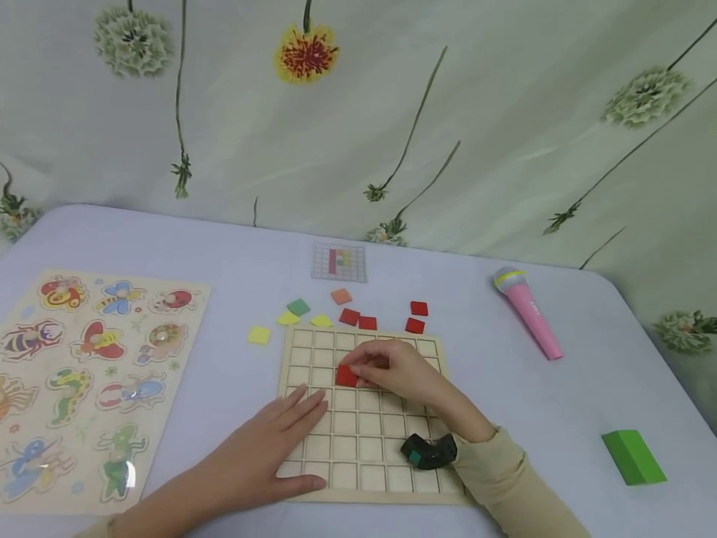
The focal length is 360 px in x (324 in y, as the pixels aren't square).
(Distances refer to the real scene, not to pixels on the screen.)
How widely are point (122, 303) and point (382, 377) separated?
35.5 centimetres

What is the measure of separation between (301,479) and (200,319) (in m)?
0.252

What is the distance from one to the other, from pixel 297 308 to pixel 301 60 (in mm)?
345

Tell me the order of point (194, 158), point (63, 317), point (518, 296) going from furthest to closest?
point (518, 296)
point (194, 158)
point (63, 317)

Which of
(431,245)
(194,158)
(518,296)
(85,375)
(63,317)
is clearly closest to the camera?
(85,375)

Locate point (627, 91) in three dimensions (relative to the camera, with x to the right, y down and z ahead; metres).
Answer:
(0.334, -0.246, 0.464)

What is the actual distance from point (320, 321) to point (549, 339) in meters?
0.342

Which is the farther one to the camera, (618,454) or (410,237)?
(410,237)

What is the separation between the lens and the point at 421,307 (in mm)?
569

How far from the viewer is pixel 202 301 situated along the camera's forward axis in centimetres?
49.5

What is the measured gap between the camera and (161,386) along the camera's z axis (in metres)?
0.402

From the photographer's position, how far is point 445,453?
0.381 metres

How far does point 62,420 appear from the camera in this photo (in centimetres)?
36.1

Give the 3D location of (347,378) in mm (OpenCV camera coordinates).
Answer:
(-14, 152, 449)

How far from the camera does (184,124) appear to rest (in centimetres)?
49.8

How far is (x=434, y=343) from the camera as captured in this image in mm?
521

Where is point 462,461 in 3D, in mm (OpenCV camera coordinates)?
(106, 218, 372)

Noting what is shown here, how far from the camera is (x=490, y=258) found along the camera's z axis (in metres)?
0.688

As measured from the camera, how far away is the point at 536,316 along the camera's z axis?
57.0cm

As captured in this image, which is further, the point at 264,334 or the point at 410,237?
the point at 410,237

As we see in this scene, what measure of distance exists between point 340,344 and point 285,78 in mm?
374

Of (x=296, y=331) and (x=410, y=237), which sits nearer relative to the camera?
(x=296, y=331)

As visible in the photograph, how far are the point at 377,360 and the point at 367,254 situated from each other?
0.234 meters
